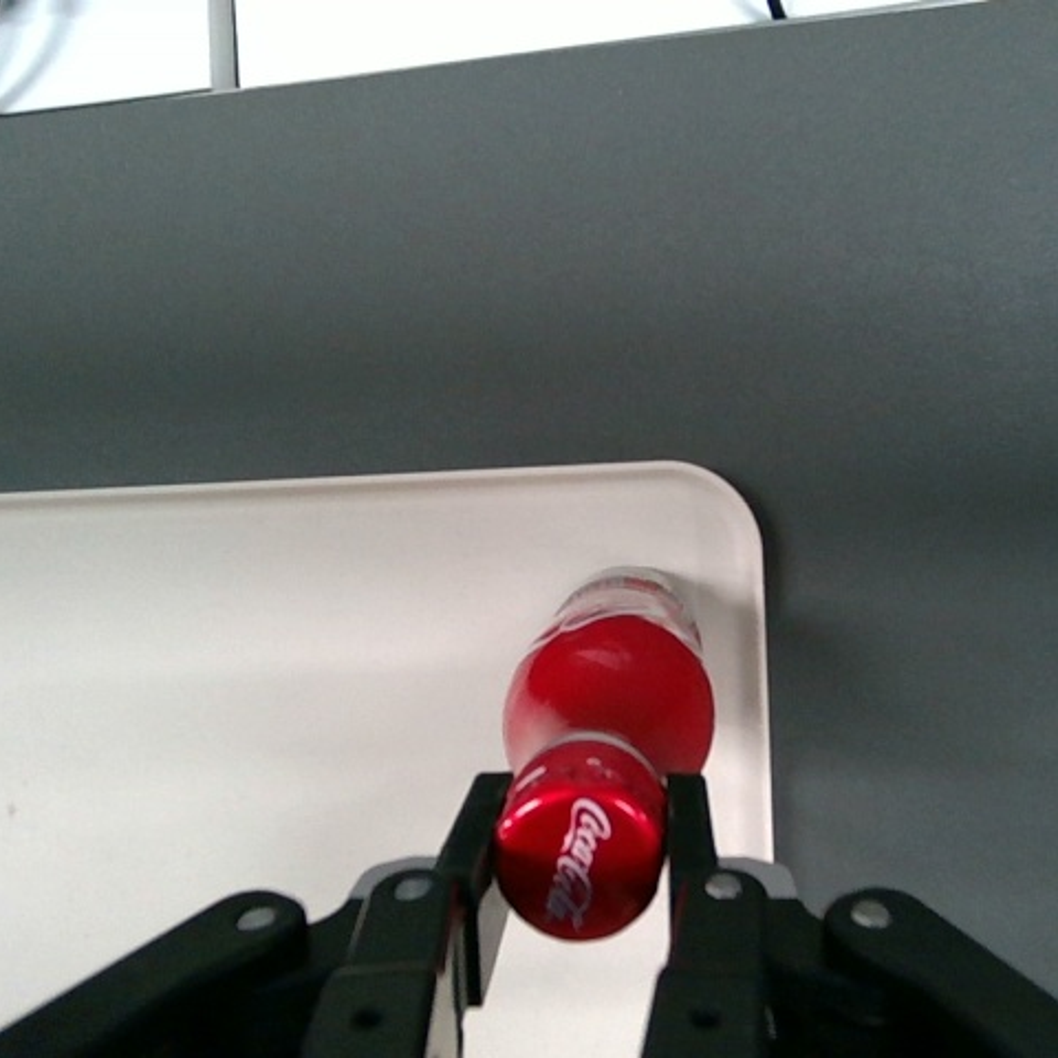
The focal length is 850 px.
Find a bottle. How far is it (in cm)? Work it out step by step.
Pixel: (609, 706)
Opposite edges: (506, 745), (704, 761)
Apparent span = sqrt((704 - 506)^2 + (761 - 745)^2) = 199 px
Physical span: about 4.3 cm
Depth = focal length * physical span / apparent span = 850 * 4.3 / 199 = 18.4 cm
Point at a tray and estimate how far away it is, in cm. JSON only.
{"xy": [203, 693], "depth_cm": 33.7}
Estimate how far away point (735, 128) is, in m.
0.320
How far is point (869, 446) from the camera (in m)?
0.311
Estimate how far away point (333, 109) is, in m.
0.337
